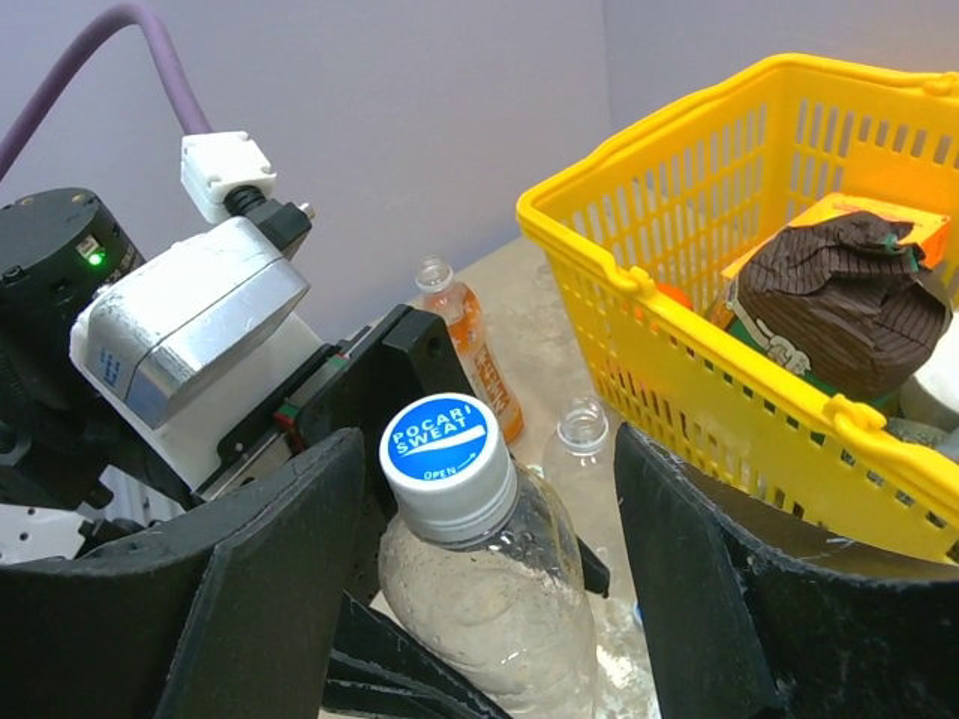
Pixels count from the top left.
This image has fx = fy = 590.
<question>How far in front of the end effector tip, along its axis, is the bottle cap at x=435, y=276?</question>
<answer>I'd say 0.278 m.</answer>
<question>Relative to the hand, does the bottle cap at x=435, y=276 fall on the left or right?</question>
<answer>The answer is left.</answer>
